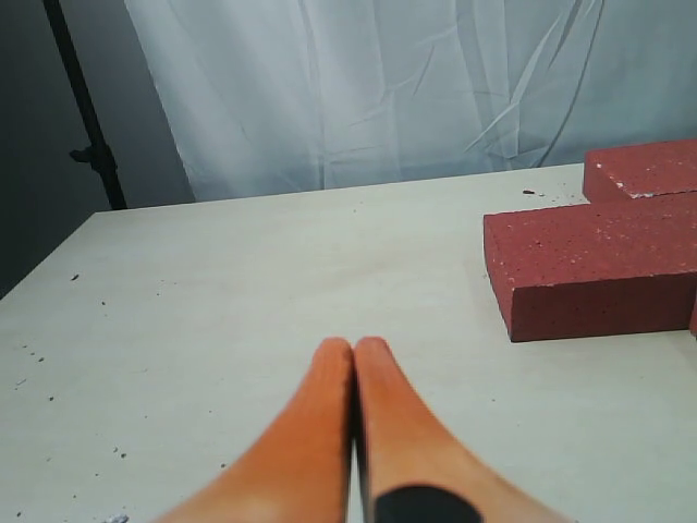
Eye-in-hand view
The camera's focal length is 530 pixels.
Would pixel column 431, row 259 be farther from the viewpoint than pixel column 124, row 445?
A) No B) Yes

B

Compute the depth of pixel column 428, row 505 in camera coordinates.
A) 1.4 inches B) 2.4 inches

B

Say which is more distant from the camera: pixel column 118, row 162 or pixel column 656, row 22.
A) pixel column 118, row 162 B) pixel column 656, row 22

A

